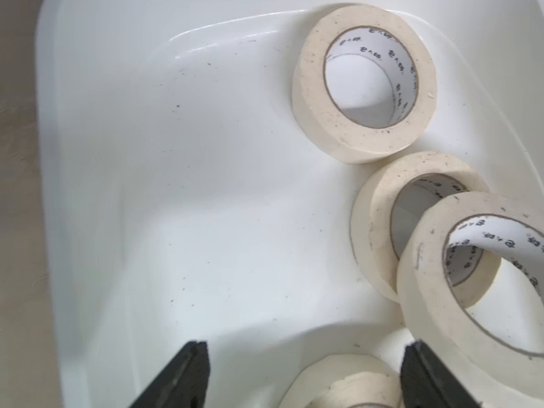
<question>If you push the roll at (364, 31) sideways from its right side, as seen from the camera, does it move away from the gripper or toward the gripper?
Options: away from the gripper | toward the gripper</question>
<answer>toward the gripper</answer>
<question>After a horizontal flip of this photo, the roll would be on which side of the gripper: right or left?
Options: right | left</question>
<answer>left</answer>
